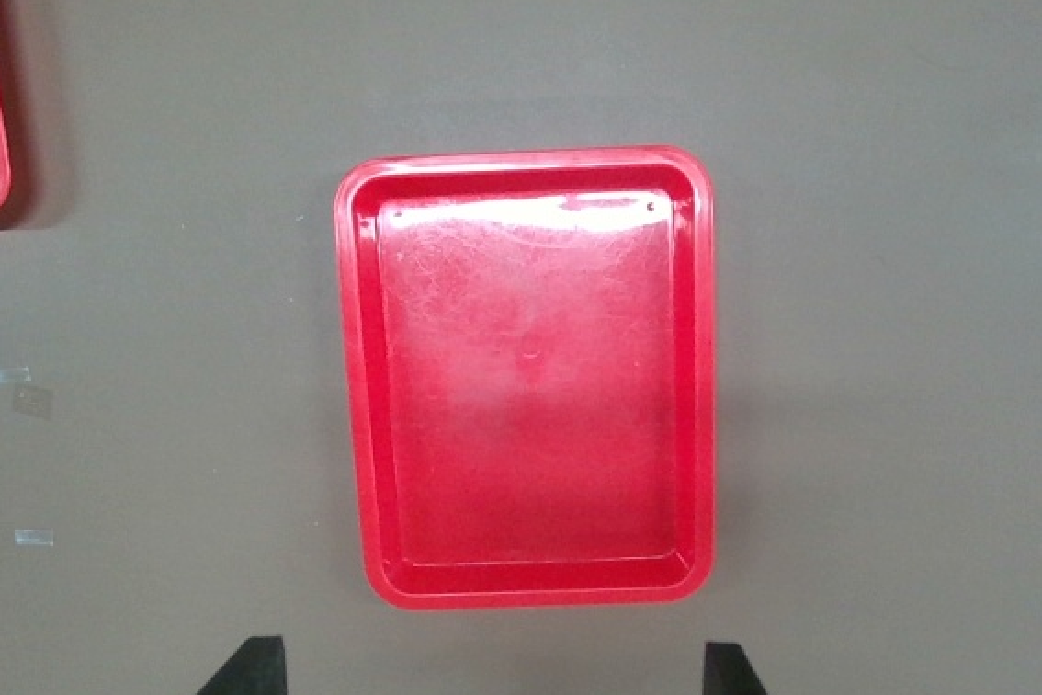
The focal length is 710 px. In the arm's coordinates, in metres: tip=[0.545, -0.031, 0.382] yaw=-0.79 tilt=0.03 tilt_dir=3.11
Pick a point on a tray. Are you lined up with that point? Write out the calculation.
Tray: at (526, 375)
Where the gripper would land: (540, 408)
Gap right in the image ~ -0.011 m
Gap up in the image ~ 0.025 m
Image right, in the arm's axes = (cos(yaw), sin(yaw)) = (cos(-0.79), sin(-0.79)) = (0.704, -0.710)
Image up, in the arm's axes = (-sin(yaw), cos(yaw)) = (0.710, 0.704)
Move = gap right * image right + gap up * image up = -0.011 * (0.704, -0.710) + 0.025 * (0.710, 0.704) = (0.010, 0.025) m
New position = tip + move = (0.545, -0.031) + (0.010, 0.025) = (0.555, -0.006) m
Distance to move = sqrt(0.010**2 + 0.025**2) = 0.027 m
Lined up (within 0.02 m)? 0.027 >= 0.02, so no
